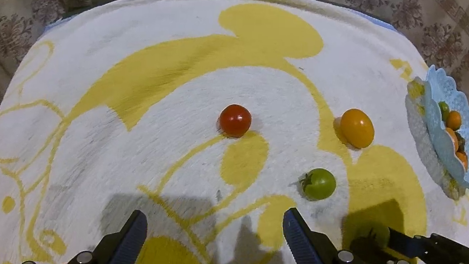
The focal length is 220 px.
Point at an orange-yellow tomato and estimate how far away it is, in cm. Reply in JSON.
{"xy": [357, 129], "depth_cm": 18.7}
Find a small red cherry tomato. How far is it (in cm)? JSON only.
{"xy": [234, 118], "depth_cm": 19.0}
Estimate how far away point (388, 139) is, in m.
0.21
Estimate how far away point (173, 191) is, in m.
0.18
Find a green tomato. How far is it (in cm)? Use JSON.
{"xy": [319, 183], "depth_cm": 17.0}
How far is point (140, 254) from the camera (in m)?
0.16
